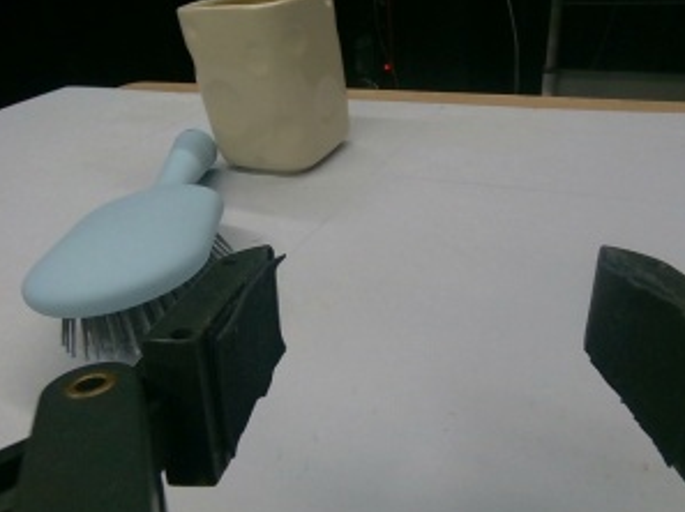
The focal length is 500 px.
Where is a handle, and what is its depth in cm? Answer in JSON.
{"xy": [192, 157], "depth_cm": 31.8}
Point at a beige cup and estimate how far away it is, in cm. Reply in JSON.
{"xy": [259, 33], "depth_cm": 28.8}
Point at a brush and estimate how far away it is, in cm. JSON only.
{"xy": [118, 270], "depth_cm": 18.8}
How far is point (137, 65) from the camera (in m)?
1.029
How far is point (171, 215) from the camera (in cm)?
22.3
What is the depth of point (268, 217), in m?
0.299
